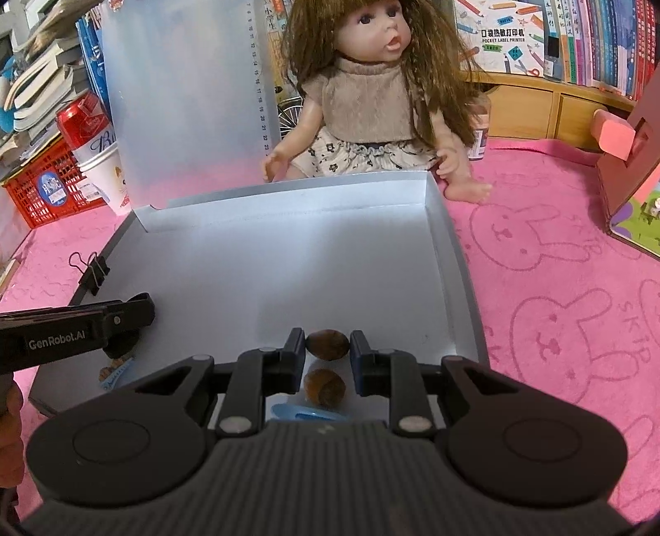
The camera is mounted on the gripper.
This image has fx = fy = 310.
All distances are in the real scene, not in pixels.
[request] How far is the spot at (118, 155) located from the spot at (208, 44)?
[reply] 182 mm
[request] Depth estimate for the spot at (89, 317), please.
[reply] 119 mm
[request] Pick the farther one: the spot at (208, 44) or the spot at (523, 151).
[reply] The spot at (523, 151)
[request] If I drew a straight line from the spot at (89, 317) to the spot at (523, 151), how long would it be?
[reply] 429 mm
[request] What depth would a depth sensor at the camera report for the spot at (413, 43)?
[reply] 205 mm
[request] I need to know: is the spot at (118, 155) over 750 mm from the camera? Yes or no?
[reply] No
